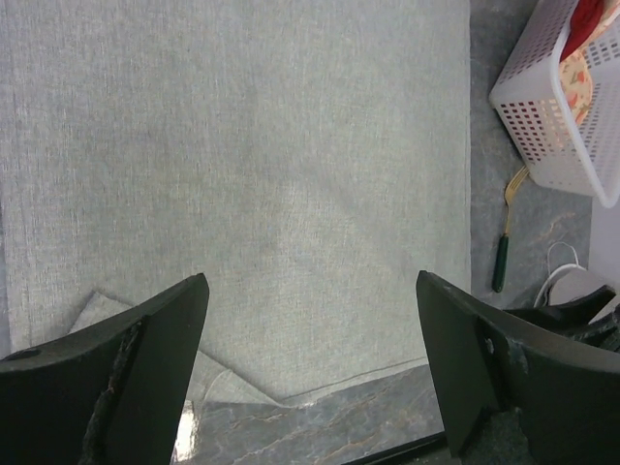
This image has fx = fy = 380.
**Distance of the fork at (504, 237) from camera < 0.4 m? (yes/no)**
No

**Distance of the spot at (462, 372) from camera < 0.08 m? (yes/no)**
No

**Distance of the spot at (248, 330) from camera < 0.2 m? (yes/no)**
No

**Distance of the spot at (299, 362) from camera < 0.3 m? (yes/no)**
No

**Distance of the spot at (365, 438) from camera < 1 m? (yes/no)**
Yes

